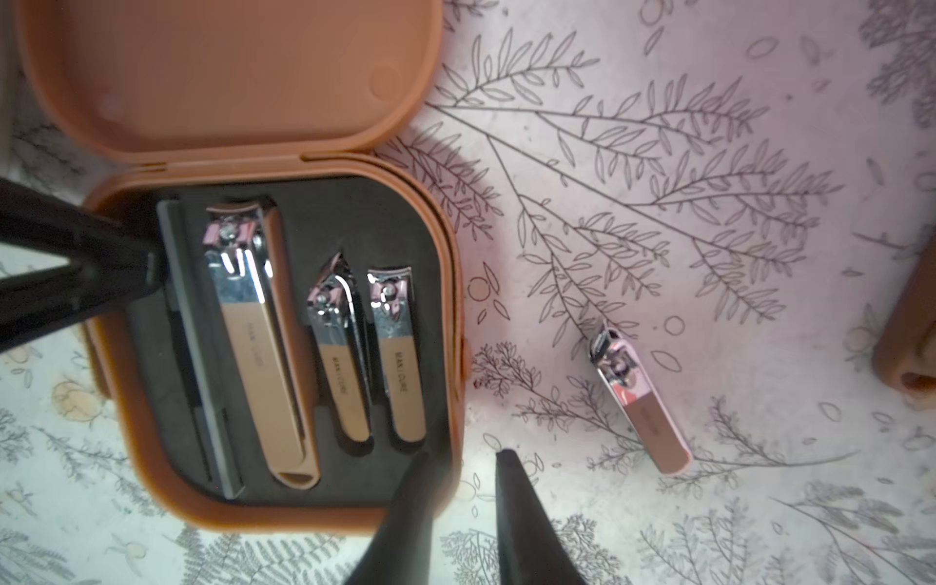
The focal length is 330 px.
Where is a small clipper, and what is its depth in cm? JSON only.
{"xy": [615, 360], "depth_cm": 9.7}
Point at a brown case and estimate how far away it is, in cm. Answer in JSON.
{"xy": [206, 92], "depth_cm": 8.9}
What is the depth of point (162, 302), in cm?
9.5
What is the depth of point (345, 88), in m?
0.089
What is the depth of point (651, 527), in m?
0.122
